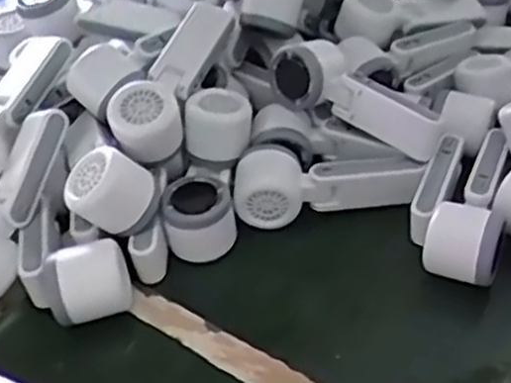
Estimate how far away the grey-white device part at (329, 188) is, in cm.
62.9
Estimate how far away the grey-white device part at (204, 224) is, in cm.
61.6
